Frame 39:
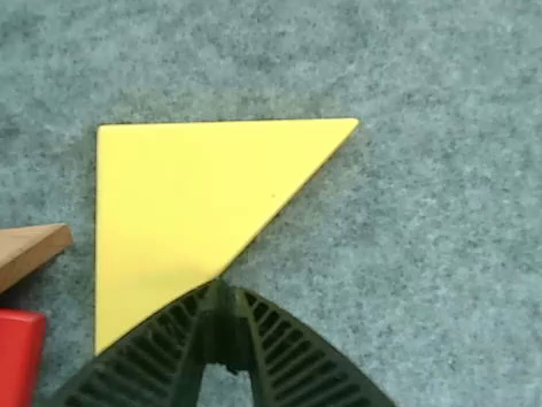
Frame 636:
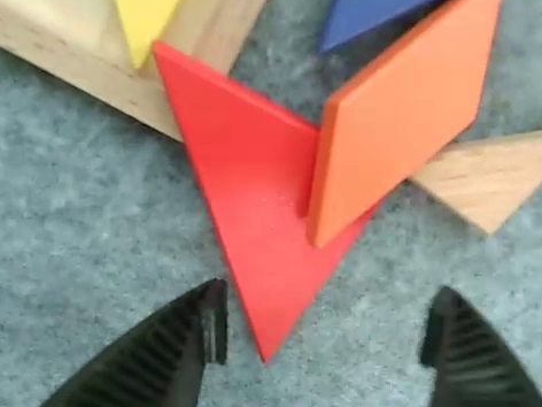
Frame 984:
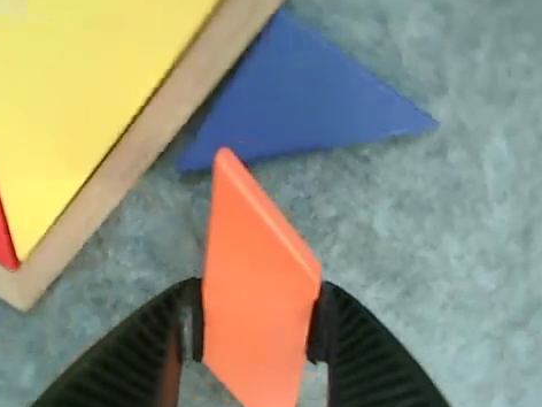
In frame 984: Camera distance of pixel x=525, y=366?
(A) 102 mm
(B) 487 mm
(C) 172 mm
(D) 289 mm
C
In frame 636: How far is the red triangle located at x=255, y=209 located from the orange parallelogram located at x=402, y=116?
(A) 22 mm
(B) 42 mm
B
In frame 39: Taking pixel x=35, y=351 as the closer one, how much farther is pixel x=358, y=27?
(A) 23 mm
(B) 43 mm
A
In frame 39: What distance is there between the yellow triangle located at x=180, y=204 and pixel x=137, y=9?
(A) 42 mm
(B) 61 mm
B
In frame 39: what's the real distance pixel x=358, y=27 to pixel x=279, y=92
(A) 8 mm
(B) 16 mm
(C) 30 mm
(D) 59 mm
C
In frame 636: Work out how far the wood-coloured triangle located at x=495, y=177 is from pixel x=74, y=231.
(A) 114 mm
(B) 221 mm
A
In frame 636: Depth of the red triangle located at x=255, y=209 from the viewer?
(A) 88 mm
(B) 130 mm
B
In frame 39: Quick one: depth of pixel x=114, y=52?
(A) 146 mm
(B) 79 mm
A
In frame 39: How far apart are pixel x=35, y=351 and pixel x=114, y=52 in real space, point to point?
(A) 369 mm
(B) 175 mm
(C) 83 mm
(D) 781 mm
C
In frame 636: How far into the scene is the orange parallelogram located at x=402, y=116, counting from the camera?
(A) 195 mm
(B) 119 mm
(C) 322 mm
B
